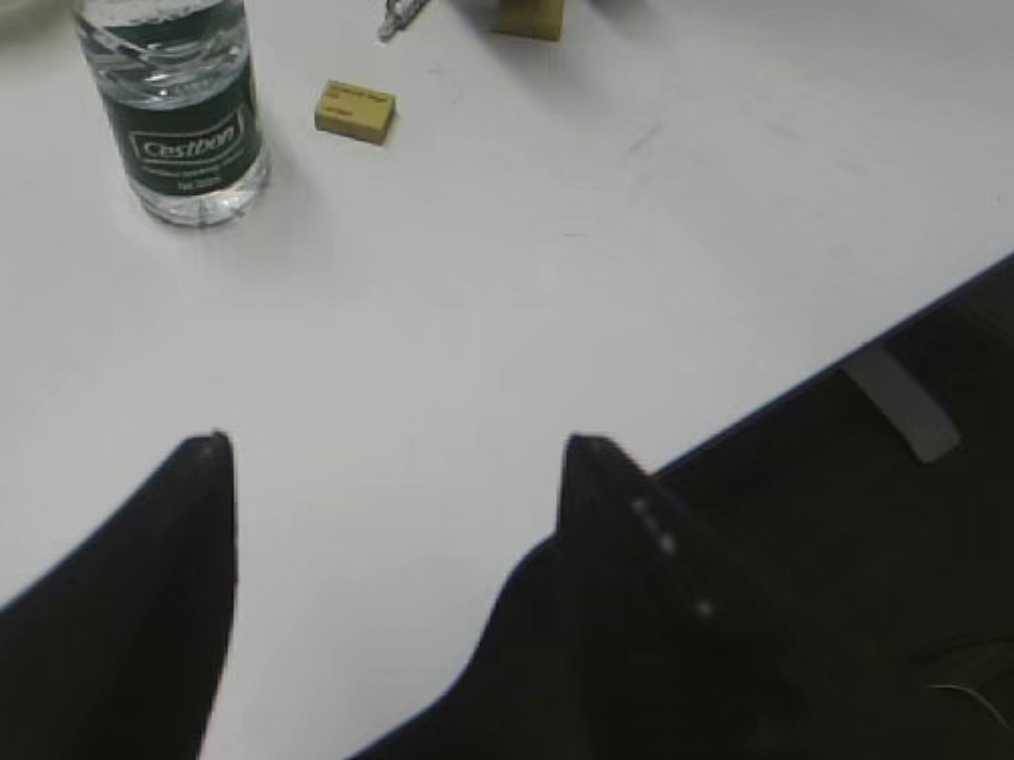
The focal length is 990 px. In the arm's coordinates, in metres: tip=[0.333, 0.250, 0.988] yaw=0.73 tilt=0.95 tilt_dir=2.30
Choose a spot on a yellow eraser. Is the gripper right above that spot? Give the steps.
Yellow eraser: pixel (359, 113)
Spot straight below the gripper: (373, 752)
Error right in the image ~ -0.009 m
Error up in the image ~ 0.248 m
Image right, in the arm's axes = (cos(yaw), sin(yaw)) = (cos(0.73), sin(0.73)) = (0.745, 0.667)
Image up, in the arm's axes = (-sin(yaw), cos(yaw)) = (-0.667, 0.745)
Move = error right * image right + error up * image up = -0.009 * (0.745, 0.667) + 0.248 * (-0.667, 0.745) = (-0.172, 0.179) m
New position = tip + move = (0.333, 0.250) + (-0.172, 0.179) = (0.161, 0.429) m
Distance to move = sqrt((-0.172)**2 + 0.179**2) = 0.248 m
Lined up (within 0.02 m)? 0.248 >= 0.02, so no
